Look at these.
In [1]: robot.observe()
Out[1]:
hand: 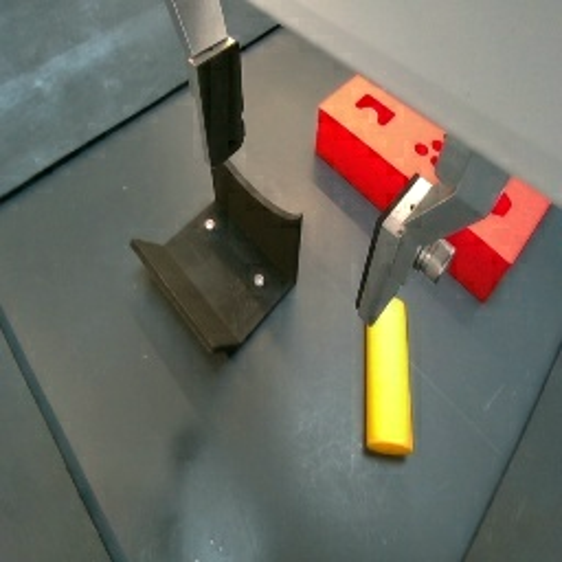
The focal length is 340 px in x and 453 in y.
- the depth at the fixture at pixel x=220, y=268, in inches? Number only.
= 13.4
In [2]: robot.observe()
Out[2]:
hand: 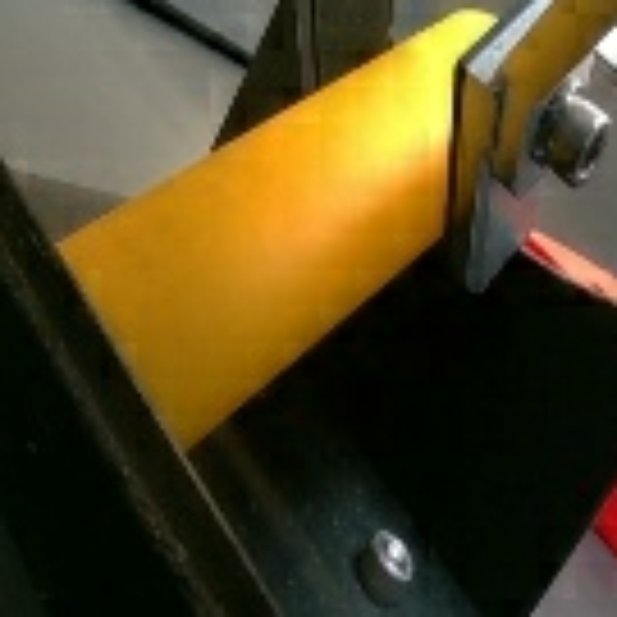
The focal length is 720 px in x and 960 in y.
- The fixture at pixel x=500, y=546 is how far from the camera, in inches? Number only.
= 5.8
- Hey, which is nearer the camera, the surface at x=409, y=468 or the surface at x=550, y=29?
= surface at x=550, y=29
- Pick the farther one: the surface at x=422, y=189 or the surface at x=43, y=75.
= surface at x=43, y=75
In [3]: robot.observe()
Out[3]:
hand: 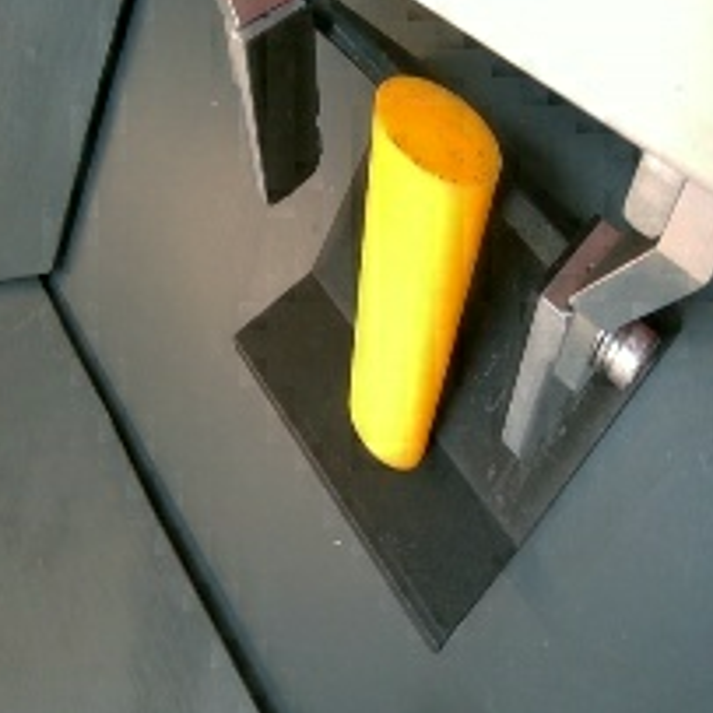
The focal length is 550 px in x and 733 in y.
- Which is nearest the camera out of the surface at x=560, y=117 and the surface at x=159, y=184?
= surface at x=560, y=117
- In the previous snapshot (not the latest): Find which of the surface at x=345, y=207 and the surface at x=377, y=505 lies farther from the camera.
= surface at x=377, y=505
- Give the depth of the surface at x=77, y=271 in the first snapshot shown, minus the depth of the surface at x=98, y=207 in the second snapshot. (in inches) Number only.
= 7.0
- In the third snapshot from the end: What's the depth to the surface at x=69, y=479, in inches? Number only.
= 10.0
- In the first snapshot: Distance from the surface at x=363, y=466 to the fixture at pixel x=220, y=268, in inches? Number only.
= 7.3
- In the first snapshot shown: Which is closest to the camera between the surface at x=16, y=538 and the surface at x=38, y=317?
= surface at x=16, y=538
